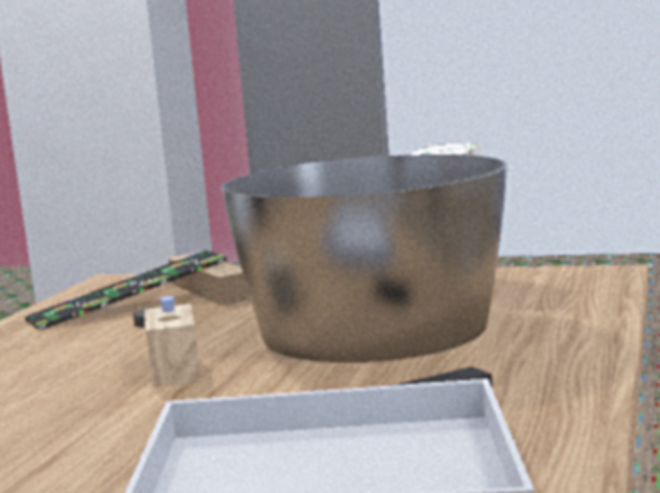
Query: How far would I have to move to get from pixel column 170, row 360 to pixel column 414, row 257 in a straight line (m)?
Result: 0.198
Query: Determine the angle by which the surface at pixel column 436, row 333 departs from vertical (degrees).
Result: 12
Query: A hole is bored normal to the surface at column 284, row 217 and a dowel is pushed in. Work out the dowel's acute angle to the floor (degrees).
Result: 6
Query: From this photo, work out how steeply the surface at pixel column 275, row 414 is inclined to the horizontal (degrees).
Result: 90
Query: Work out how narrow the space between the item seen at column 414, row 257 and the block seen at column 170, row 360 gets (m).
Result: 0.049
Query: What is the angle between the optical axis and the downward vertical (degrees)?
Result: 79
